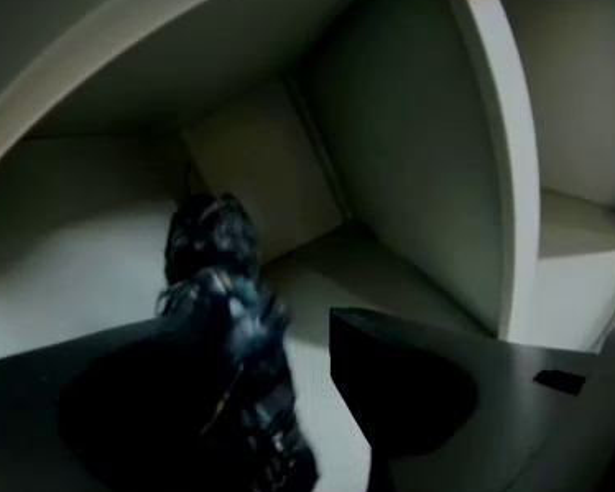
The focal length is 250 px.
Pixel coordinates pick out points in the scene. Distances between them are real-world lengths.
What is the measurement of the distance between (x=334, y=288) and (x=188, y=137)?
338 millimetres

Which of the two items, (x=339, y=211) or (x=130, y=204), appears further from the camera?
(x=339, y=211)

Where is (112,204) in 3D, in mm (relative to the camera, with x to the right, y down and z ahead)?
(-136, -24, 141)

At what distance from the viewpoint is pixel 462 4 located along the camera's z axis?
5.5 centimetres

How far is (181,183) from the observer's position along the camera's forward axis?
0.302 meters

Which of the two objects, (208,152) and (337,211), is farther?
(337,211)

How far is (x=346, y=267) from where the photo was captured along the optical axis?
1.220ft

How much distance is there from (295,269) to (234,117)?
279mm

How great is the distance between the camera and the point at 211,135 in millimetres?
370

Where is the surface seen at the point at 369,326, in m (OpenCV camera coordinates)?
(0.020, 0.026, 0.081)

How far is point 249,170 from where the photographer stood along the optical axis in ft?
1.354

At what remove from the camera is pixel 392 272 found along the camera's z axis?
31.9cm

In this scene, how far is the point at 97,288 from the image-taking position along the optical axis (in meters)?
0.106

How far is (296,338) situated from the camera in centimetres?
30.6

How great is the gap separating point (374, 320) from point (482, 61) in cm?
10.0

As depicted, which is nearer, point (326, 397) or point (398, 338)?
point (398, 338)

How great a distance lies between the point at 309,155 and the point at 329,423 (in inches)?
15.25
